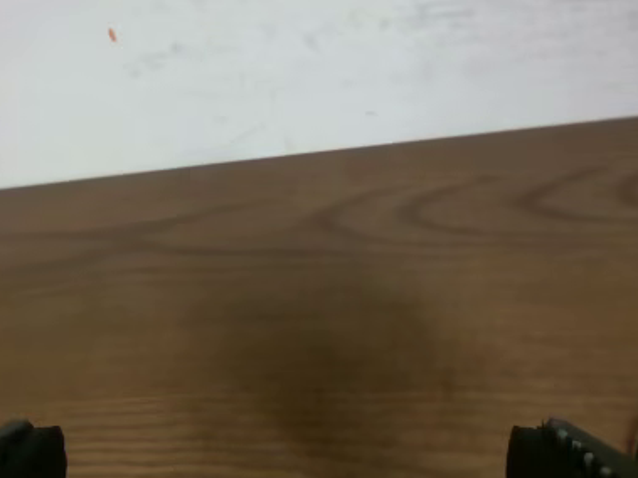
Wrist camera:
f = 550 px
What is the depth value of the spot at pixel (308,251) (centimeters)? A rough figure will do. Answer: about 53 centimeters
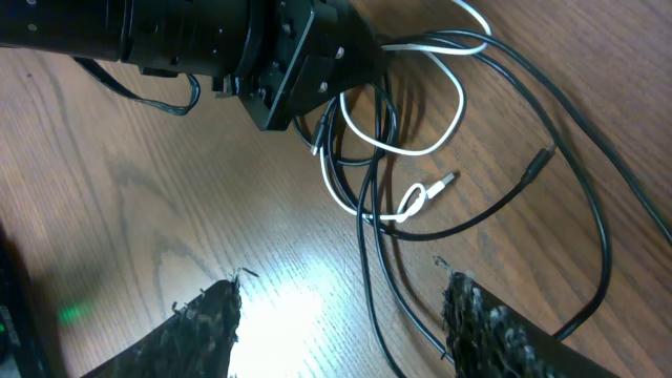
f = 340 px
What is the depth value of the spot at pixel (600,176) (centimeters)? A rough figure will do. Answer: about 23 centimeters
